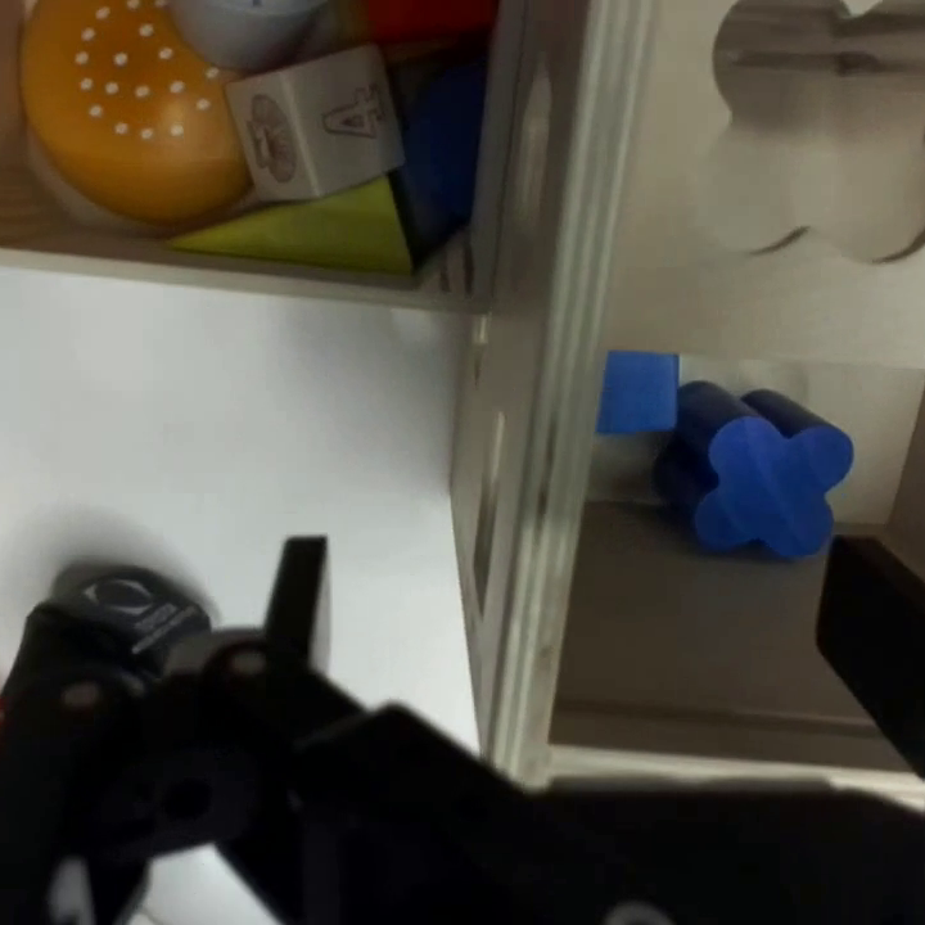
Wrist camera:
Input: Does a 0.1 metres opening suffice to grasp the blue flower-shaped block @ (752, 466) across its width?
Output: yep
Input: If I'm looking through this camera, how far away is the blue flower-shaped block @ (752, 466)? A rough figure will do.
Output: 10 inches
